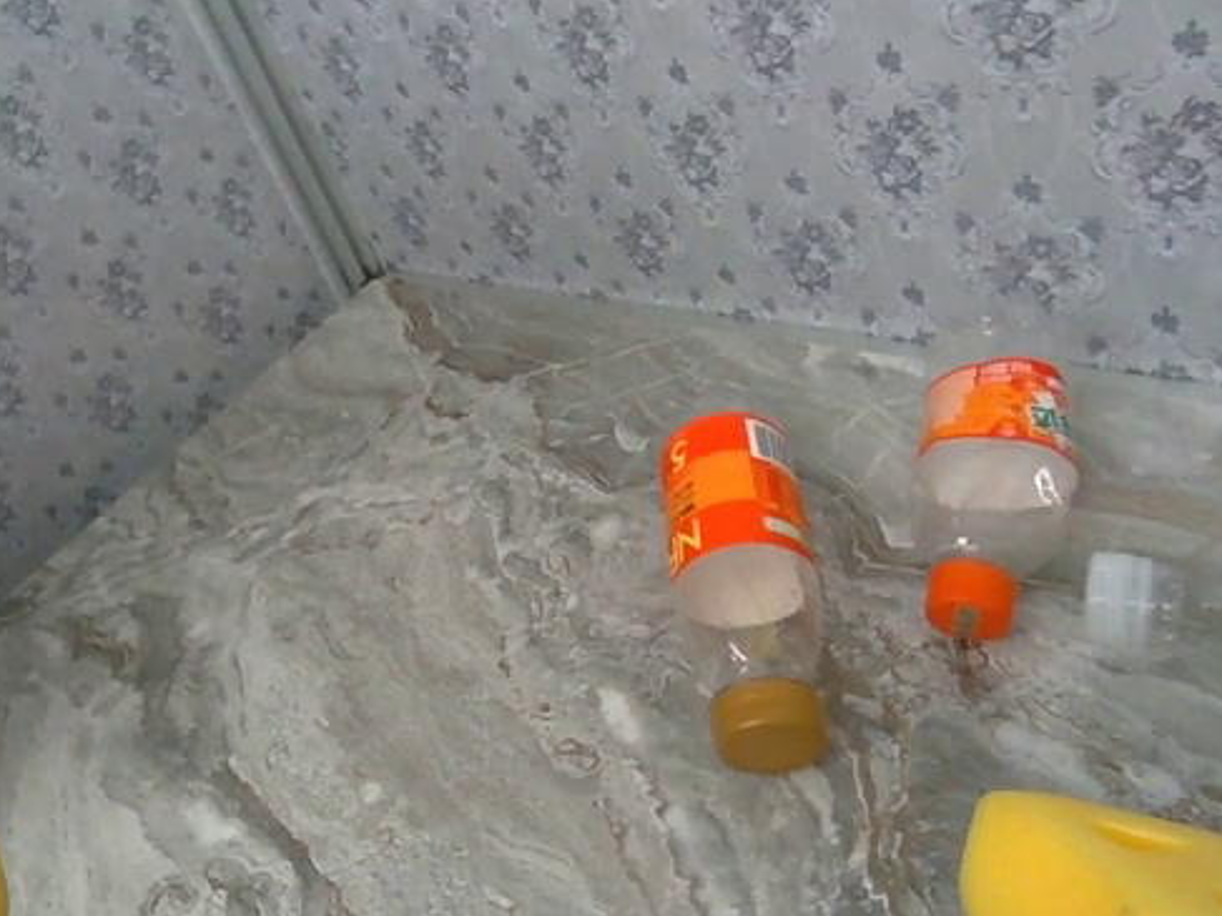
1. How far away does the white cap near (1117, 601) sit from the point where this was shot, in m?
approximately 0.32 meters
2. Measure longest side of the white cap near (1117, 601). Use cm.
approximately 4 centimeters
